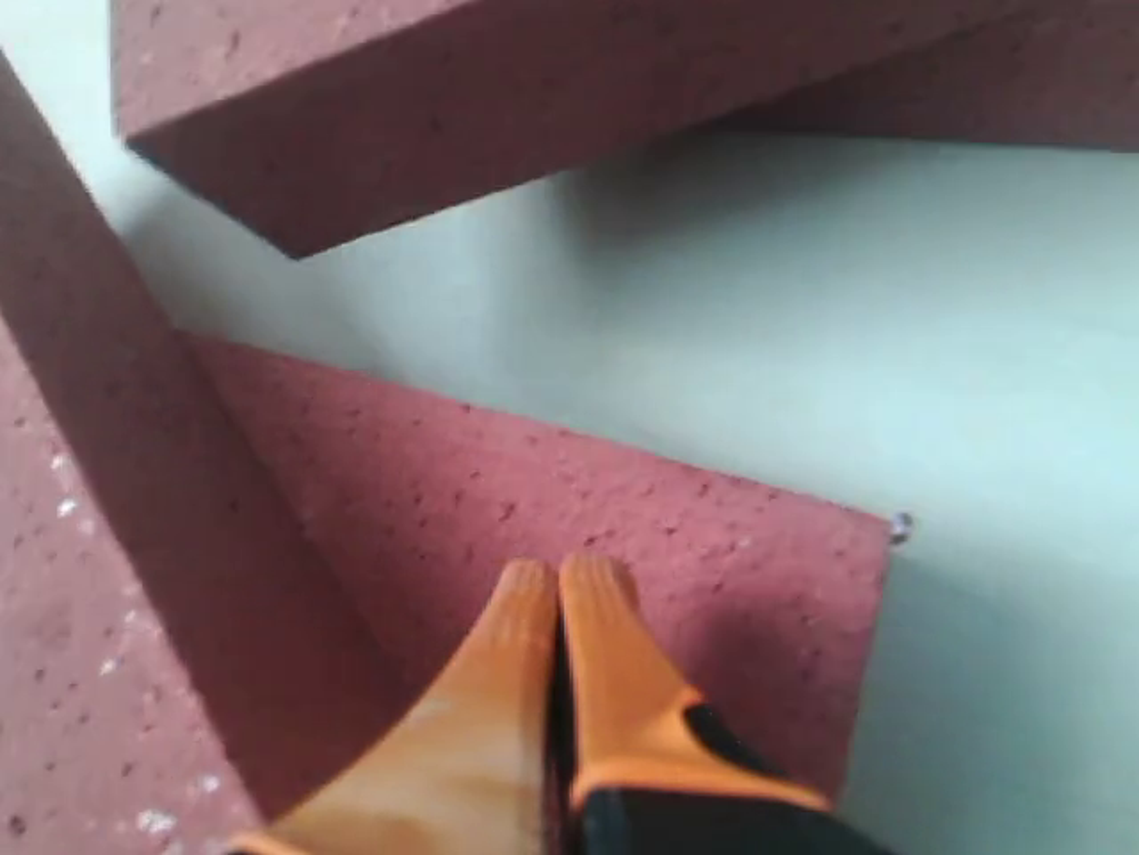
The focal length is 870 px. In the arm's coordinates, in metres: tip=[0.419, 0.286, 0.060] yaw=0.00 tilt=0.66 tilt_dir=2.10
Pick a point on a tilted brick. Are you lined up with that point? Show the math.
Tilted brick: pixel (89, 624)
Spot straight below the gripper: (680, 606)
Offset right in the image ≈ -0.055 m
Offset up in the image ≈ 0.000 m
Image right, in the arm's axes = (cos(yaw), sin(yaw)) = (cos(0.00), sin(0.00)) = (1.000, 0.000)
Image up, in the arm's axes = (-sin(yaw), cos(yaw)) = (0.000, 1.000)
Move = offset right × image right + offset up × image up = -0.055 × (1.000, 0.000) + 0.000 × (0.000, 1.000) = (-0.055, 0.000) m
Target = tip + move = (0.419, 0.286) + (-0.055, 0.000) = (0.364, 0.286) m
Distance to move = √((-0.055)² + 0.000²) = 0.055 m
Lined up (within 0.02 m)? 0.055 ≥ 0.02, so no
